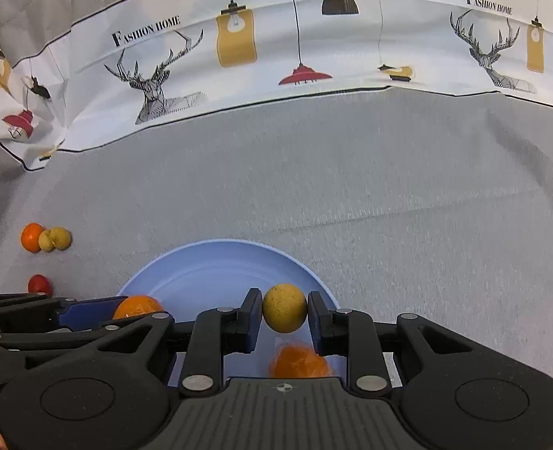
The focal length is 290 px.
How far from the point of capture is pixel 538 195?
240 millimetres

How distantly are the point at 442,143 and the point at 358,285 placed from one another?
207mm

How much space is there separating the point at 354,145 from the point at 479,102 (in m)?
0.224

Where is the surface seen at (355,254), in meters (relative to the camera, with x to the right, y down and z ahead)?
(0.067, 0.024, 0.244)

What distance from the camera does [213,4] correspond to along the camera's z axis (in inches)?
14.86

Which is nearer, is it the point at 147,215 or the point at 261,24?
the point at 147,215

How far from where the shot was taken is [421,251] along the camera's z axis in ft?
0.766

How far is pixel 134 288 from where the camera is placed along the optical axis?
0.227 m

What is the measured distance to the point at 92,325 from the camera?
0.517ft

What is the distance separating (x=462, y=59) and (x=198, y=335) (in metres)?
0.594

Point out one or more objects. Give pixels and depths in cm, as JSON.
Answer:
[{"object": "yellow fruit", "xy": [285, 308], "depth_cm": 13.0}]

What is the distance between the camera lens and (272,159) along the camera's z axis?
0.321 m

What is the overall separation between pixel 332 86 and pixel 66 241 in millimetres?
409

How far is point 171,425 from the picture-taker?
0.044 m

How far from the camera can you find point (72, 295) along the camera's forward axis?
255 mm

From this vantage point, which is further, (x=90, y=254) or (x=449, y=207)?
(x=90, y=254)

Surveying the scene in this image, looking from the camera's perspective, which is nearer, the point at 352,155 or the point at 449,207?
the point at 449,207

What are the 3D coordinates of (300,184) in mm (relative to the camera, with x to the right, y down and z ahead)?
(24, -41, 296)
